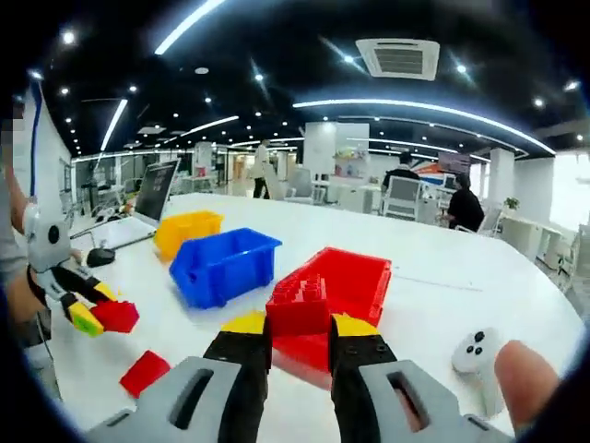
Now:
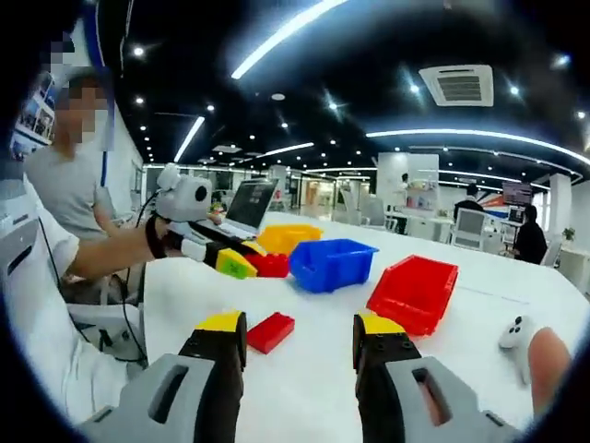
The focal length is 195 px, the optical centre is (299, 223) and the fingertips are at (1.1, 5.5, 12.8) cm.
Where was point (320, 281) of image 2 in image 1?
[206, 295]
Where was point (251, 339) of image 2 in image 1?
[126, 382]
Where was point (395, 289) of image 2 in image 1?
[303, 297]
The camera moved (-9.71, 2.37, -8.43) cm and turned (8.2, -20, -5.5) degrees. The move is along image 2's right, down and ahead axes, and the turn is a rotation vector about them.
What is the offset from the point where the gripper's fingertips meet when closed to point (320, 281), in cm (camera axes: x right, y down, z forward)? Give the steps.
Match in image 1: (206, 295)
Lens distortion: too large to triangulate
Depth ≈ 33.9 cm
Right of the camera ≈ 3.8 cm
Down from the camera ≈ 10.6 cm
From the fingertips = (right, down, depth) - fingertips = (3.8, 10.6, 33.9) - (1.1, 5.5, 12.8) = (2.7, 5.1, 21.1) cm
Would closing now pinch that exact spot? no
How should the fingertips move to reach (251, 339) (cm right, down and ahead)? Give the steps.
Match in image 1: (126, 382)
Lens distortion: too large to triangulate
Depth ≈ 19.5 cm
Right of the camera ≈ -5.6 cm
Down from the camera ≈ 13.6 cm
From the fingertips = (right, down, depth) - fingertips = (-5.6, 13.6, 19.5) - (1.1, 5.5, 12.8) = (-6.7, 8.1, 6.7) cm
Would closing now pinch that exact spot? no
